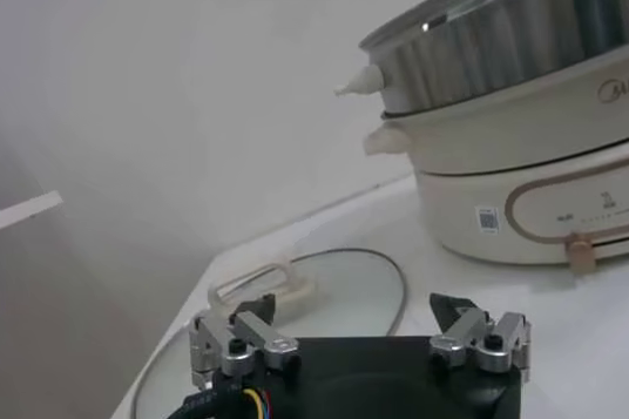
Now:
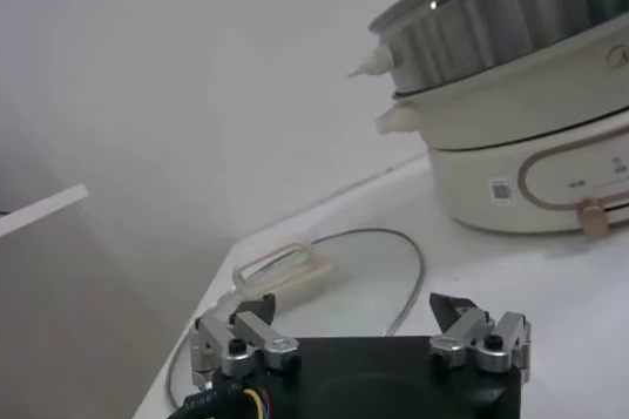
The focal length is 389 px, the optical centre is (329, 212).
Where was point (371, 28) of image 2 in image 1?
[361, 46]
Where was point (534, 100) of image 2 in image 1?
[524, 129]
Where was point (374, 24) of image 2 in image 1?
[365, 42]
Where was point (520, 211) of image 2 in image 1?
[507, 242]
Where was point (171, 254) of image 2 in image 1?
[149, 264]
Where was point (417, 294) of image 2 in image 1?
[400, 319]
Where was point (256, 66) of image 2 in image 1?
[245, 77]
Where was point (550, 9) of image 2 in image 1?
[544, 39]
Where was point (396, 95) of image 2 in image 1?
[384, 115]
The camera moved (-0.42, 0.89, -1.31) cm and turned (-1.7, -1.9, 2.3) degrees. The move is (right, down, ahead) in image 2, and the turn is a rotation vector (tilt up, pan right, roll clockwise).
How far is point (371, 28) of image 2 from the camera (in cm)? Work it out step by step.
Same point in image 1: (361, 46)
Lens distortion: small
Corrected for the turn = (361, 46) rotated by (1.7, 1.9, -2.3) degrees = (367, 30)
Disparity in x = 367 − 371 = -4 px, too small to triangulate
Estimated depth ≈ 37.1 cm
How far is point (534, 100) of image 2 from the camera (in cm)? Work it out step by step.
Same point in image 1: (524, 129)
Lens distortion: small
Corrected for the turn = (524, 129) rotated by (1.7, 1.9, -2.3) degrees = (538, 107)
Disparity in y = 107 − 100 = 7 px, too small to triangulate
Estimated depth ≈ 26.7 cm
